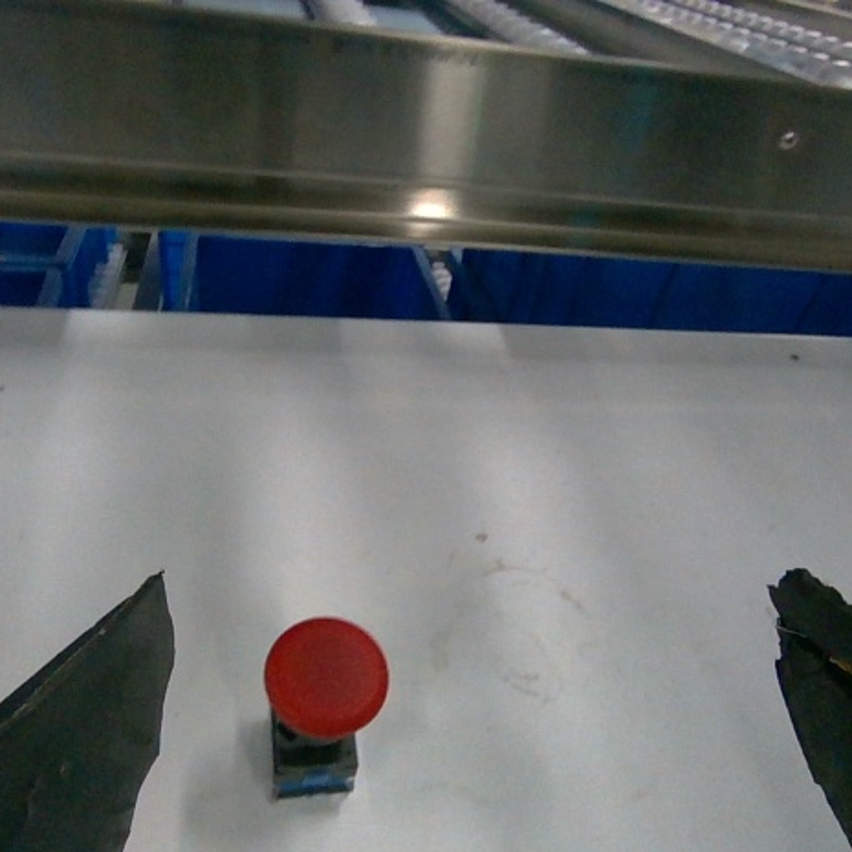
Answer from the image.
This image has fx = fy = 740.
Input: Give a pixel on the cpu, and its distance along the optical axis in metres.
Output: Can't see any cpu.
